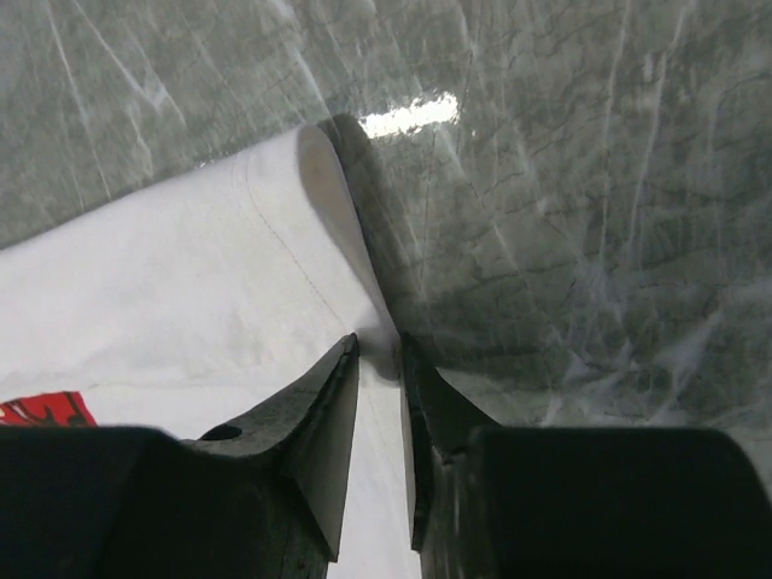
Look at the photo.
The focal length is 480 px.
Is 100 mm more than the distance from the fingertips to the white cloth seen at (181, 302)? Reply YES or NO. YES
